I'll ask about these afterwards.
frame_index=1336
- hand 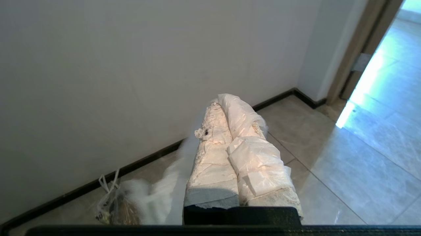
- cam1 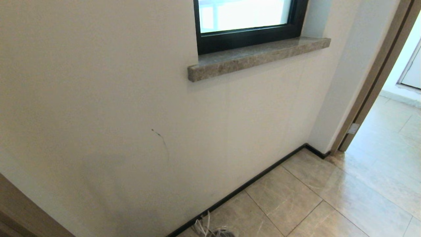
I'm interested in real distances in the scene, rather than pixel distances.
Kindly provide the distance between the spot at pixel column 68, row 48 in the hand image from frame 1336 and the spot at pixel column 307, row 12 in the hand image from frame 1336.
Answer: The 3D distance between the spot at pixel column 68, row 48 in the hand image from frame 1336 and the spot at pixel column 307, row 12 in the hand image from frame 1336 comes to 1.003 m.
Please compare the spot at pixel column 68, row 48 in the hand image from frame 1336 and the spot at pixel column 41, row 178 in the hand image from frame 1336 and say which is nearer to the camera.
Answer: Of the spot at pixel column 68, row 48 in the hand image from frame 1336 and the spot at pixel column 41, row 178 in the hand image from frame 1336, nearest the camera position is the spot at pixel column 68, row 48 in the hand image from frame 1336.
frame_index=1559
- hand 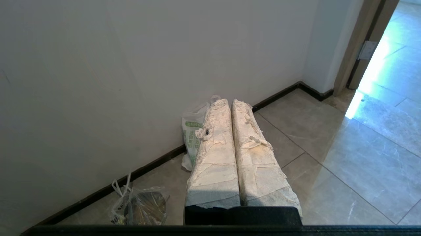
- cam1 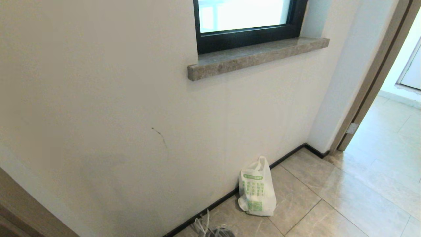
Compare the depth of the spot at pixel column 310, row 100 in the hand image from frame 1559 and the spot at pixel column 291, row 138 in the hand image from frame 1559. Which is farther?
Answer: Between the spot at pixel column 310, row 100 in the hand image from frame 1559 and the spot at pixel column 291, row 138 in the hand image from frame 1559, the object deeper in the scene is the spot at pixel column 310, row 100 in the hand image from frame 1559.
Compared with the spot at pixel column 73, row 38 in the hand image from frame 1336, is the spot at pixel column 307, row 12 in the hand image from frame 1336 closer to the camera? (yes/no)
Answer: No.
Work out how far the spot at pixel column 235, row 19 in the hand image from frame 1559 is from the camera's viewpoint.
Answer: Relative to the camera, the spot at pixel column 235, row 19 in the hand image from frame 1559 sits at a depth of 0.832 m.
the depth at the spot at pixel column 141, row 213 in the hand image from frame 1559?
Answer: The picture puts the spot at pixel column 141, row 213 in the hand image from frame 1559 at a depth of 0.796 m.
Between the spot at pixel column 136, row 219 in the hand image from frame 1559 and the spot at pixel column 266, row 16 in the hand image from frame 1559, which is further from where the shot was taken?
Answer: Out of the spot at pixel column 266, row 16 in the hand image from frame 1559 and the spot at pixel column 136, row 219 in the hand image from frame 1559, the one further from the camera is the spot at pixel column 266, row 16 in the hand image from frame 1559.
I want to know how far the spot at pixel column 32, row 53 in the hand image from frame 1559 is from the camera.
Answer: The camera sees the spot at pixel column 32, row 53 in the hand image from frame 1559 at a depth of 0.559 m.
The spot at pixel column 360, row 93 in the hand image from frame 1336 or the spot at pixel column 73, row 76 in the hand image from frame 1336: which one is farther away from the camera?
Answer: Ranking the spot at pixel column 360, row 93 in the hand image from frame 1336 and the spot at pixel column 73, row 76 in the hand image from frame 1336 by depth, the farther comes out as the spot at pixel column 360, row 93 in the hand image from frame 1336.
